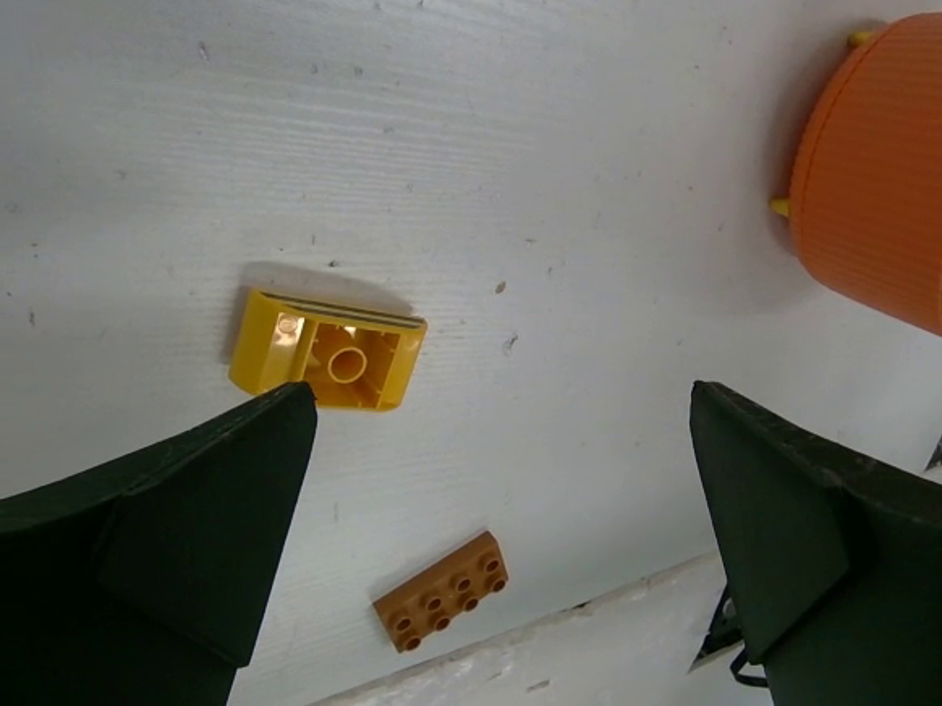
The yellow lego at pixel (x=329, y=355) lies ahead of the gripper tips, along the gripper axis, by 1.6 in.
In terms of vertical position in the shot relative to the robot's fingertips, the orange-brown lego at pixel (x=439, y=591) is further down.
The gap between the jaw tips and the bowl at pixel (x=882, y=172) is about 8.5 in.
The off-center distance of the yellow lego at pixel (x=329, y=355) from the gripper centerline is 2.2 in to the left.
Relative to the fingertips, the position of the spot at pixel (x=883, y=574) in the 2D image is lower.
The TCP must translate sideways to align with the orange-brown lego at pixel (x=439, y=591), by 1.3 in to the left.
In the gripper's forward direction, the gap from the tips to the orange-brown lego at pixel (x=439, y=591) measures 0.3 in.
